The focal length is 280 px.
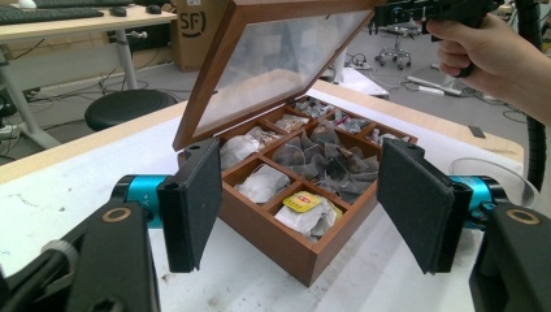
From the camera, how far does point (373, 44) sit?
3692mm

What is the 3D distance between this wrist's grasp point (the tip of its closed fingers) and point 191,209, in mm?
49

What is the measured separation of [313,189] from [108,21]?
135.9 cm

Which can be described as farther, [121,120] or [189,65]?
[189,65]

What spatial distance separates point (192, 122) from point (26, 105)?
5.232 ft

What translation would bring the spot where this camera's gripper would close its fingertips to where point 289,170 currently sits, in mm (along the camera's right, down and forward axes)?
(5, 9, 198)

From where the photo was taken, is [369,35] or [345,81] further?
[369,35]

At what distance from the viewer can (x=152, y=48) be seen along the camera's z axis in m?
2.513

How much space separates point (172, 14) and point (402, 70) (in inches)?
99.25

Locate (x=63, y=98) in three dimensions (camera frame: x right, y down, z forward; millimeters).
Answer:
(-1498, -407, 1968)

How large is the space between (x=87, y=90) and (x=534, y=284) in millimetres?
2568

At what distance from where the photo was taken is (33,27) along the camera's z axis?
1076 mm

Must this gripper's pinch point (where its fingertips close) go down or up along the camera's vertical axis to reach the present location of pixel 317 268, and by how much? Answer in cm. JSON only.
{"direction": "down", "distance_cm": 9.1}

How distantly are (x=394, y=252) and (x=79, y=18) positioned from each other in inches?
59.67

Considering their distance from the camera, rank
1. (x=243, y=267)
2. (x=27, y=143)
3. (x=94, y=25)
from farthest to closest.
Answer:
(x=27, y=143)
(x=94, y=25)
(x=243, y=267)

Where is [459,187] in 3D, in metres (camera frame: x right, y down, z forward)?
(0.048, 0.008, 0.073)

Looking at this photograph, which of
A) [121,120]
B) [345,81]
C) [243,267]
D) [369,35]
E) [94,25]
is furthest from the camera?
[369,35]

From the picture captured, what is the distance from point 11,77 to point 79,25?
49.1 centimetres

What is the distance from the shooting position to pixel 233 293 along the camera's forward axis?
0.247 metres

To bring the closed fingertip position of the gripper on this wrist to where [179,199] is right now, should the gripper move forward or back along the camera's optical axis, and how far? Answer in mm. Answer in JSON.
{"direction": "back", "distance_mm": 39}

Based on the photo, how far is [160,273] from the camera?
0.839 ft

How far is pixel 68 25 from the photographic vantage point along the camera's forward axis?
3.724ft

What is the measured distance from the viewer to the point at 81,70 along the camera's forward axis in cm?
162.8

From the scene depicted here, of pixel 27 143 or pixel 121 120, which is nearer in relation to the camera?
pixel 121 120

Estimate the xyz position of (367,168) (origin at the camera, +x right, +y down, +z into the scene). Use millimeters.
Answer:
(110, 15, 339)

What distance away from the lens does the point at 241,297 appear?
0.244m

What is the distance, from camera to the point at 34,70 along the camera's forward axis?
1.445 metres
